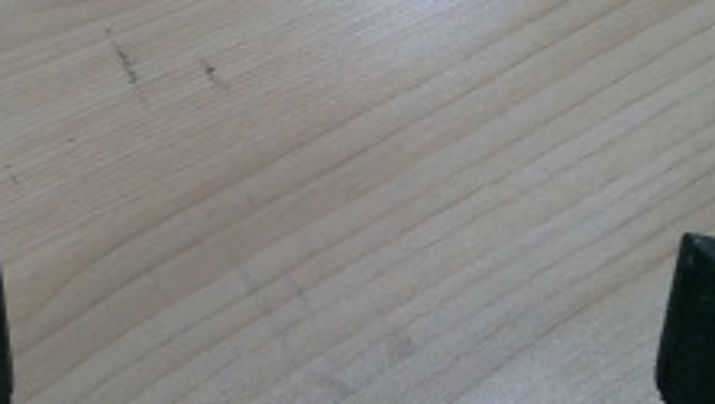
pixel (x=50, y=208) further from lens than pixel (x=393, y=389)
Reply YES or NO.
YES

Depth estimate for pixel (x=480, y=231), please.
Around 0.170 m

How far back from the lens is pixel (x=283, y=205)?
Around 0.177 m

